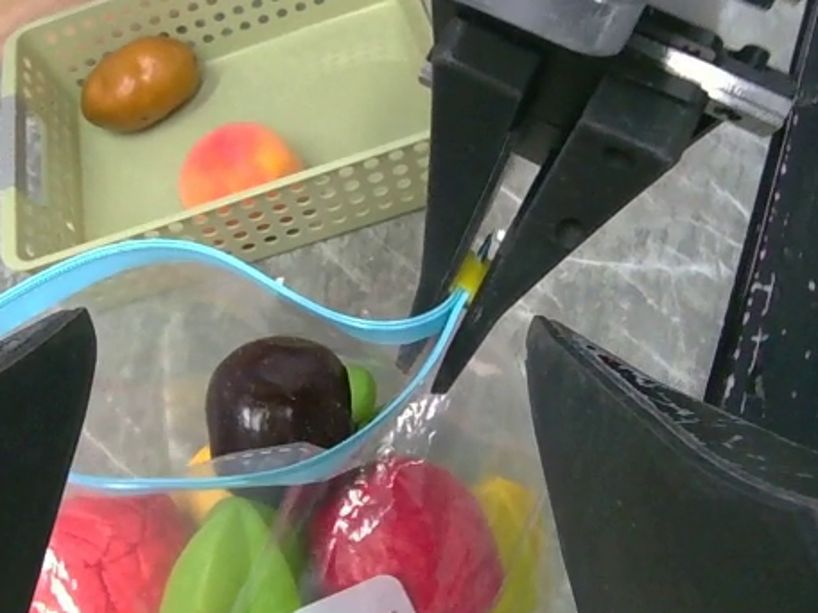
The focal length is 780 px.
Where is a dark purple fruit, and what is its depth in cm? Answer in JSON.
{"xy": [277, 395], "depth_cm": 26.9}
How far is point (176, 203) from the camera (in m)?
0.544
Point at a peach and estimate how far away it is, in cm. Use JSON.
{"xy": [239, 156], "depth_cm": 46.4}
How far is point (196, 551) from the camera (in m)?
0.265
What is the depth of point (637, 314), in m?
0.439
